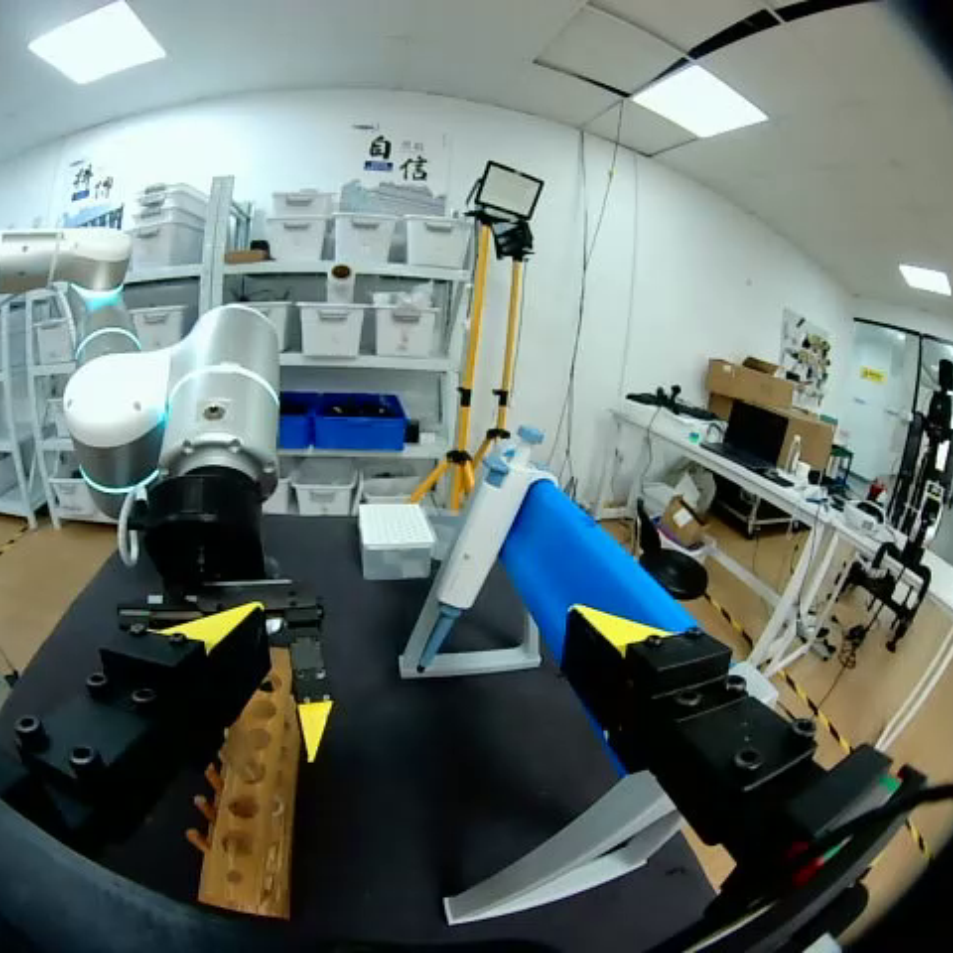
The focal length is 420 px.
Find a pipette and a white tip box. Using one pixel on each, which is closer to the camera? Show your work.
Pipette: at (471, 539), depth ~ 29.0 cm
White tip box: at (396, 539), depth ~ 59.8 cm
Comparison: 29.0 < 59.8
Answer: pipette
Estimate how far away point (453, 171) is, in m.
2.01
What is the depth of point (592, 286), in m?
2.36
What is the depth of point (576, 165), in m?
2.06
